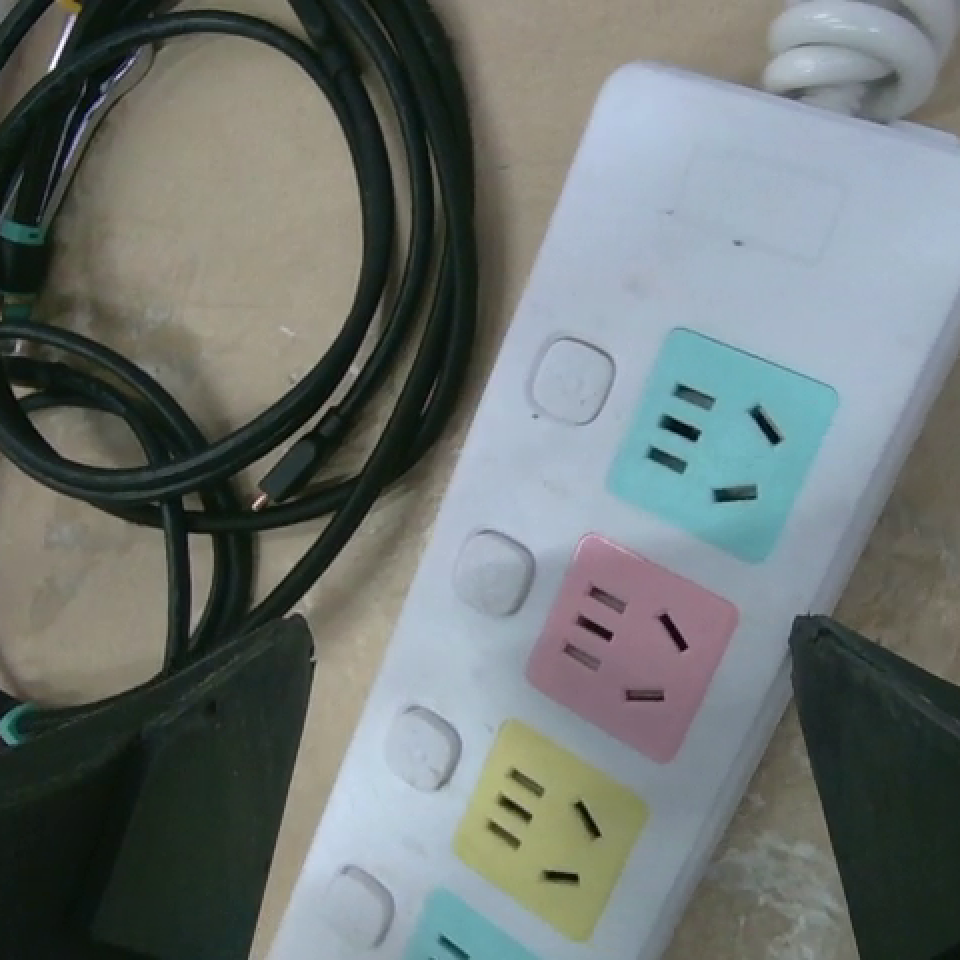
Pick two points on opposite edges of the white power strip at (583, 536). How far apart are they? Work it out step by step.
Actual size ≈ 7.0 cm
Opposite edges: (450, 484), (791, 617)
Size in pixels = √((791 − 450)² + (617 − 484)²) = 366 px
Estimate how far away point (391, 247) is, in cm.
21.2
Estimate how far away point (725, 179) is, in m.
0.148
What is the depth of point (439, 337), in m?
0.203
